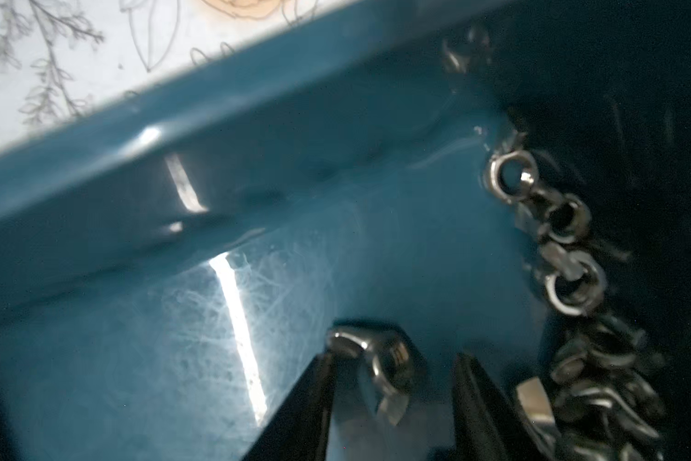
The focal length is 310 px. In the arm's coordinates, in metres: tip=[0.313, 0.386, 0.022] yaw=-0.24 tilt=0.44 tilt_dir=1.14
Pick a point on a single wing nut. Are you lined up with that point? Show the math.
Single wing nut: pixel (387, 362)
Where the gripper would land: (394, 371)
Error right in the image ≈ -0.002 m
Error up in the image ≈ 0.003 m
Image right, in the arm's axes = (cos(yaw), sin(yaw)) = (cos(-0.24), sin(-0.24)) = (0.971, -0.238)
Image up, in the arm's axes = (-sin(yaw), cos(yaw)) = (0.238, 0.971)
Move = error right × image right + error up × image up = -0.002 × (0.971, -0.238) + 0.003 × (0.238, 0.971) = (-0.001, 0.003) m
Goal = tip + move = (0.313, 0.386) + (-0.001, 0.003) = (0.312, 0.389) m
Distance to move = √((-0.001)² + 0.003²) = 0.003 m
Lined up (within 0.02 m)? 0.003 < 0.02, so yes
